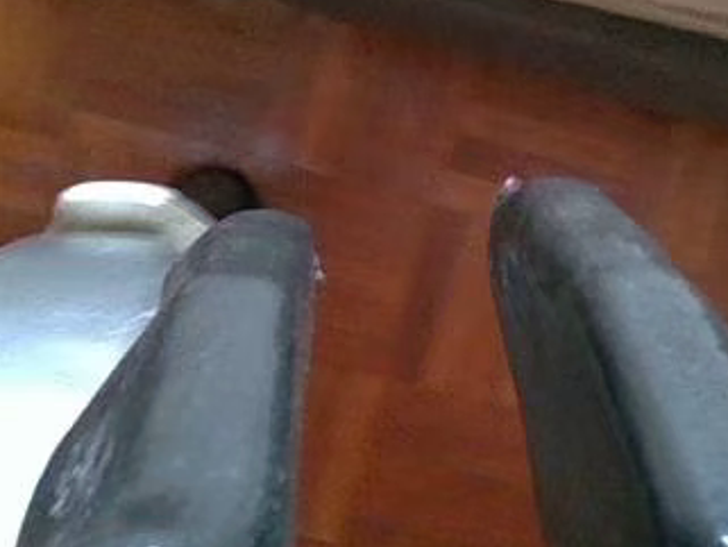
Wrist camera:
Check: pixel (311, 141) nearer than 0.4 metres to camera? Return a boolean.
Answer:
False
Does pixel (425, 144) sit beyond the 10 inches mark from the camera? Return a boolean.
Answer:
True
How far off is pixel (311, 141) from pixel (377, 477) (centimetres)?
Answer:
That's roughly 26.8 centimetres.
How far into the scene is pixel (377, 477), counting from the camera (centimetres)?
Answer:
Roughly 72.5 centimetres from the viewpoint.
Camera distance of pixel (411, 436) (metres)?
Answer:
It's 0.716 metres away.
